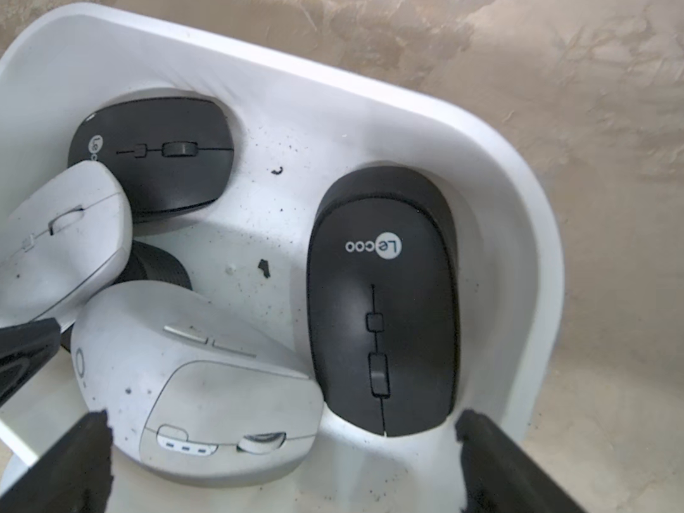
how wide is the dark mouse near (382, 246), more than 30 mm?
yes
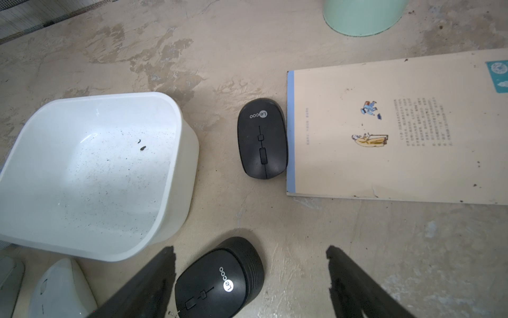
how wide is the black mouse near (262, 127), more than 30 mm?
yes
